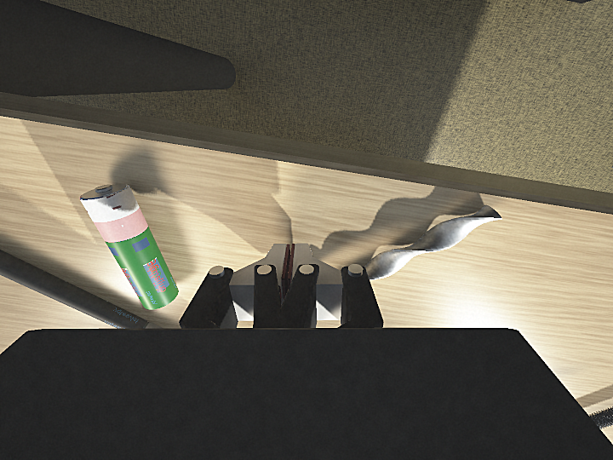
distance from the pen located at (x=69, y=294) to the battery located at (x=131, y=243)?
5.5 centimeters
Estimate how far from the lens the pen located at (x=69, y=294) is.
11.1 centimeters
I want to know how far the battery located at (x=131, y=243) is from the camera.
8.8 centimeters
What's the camera depth reading for the surface at (x=225, y=230)?
9.9 centimeters
Give me the depth of the surface at (x=412, y=13).
71.4 centimeters
How far away does the surface at (x=60, y=270) sit from the point where this was shot?
11.2 centimeters
